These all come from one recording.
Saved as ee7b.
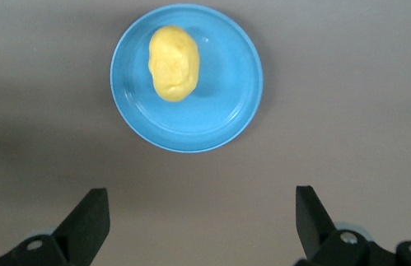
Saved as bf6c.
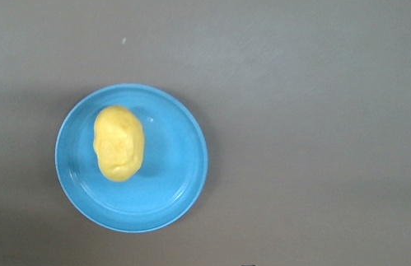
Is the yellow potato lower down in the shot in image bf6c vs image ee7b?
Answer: Yes
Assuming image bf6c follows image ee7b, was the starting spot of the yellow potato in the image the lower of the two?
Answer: No
